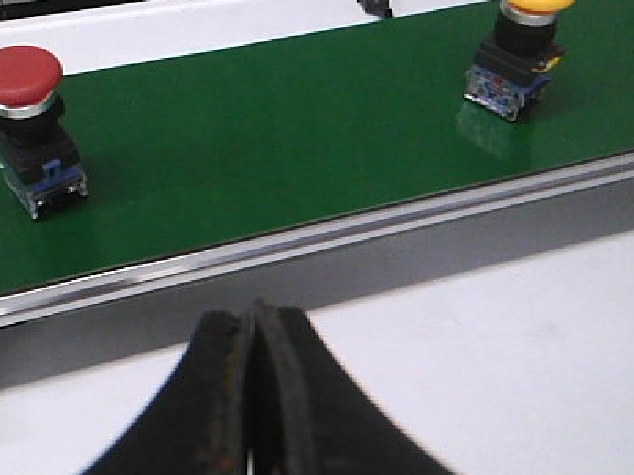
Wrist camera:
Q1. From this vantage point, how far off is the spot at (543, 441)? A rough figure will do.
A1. ~38 centimeters.

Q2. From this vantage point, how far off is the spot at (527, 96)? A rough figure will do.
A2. ~41 centimeters.

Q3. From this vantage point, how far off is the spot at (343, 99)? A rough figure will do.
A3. ~43 centimeters.

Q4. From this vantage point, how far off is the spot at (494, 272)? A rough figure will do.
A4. ~45 centimeters.

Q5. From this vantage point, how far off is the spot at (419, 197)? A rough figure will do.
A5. ~38 centimeters.

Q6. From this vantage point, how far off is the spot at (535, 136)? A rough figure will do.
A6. ~42 centimeters.

